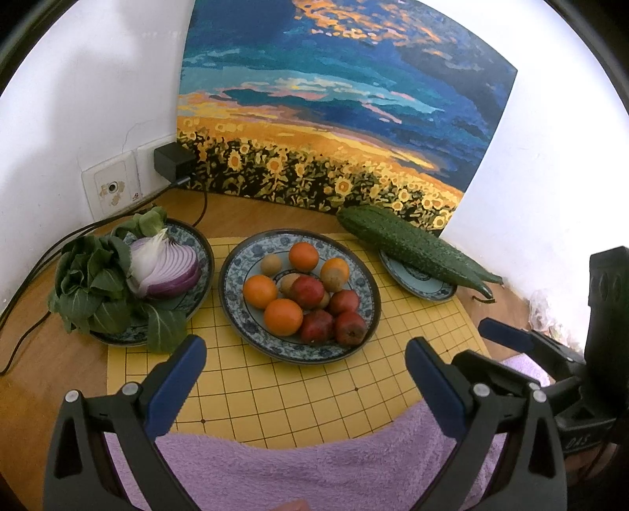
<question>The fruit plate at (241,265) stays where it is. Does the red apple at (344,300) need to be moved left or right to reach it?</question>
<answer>left</answer>
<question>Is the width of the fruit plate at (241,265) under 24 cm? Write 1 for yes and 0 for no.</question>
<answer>1</answer>
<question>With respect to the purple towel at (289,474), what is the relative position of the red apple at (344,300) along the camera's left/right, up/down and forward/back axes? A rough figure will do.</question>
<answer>5 cm right, 13 cm up, 10 cm forward</answer>
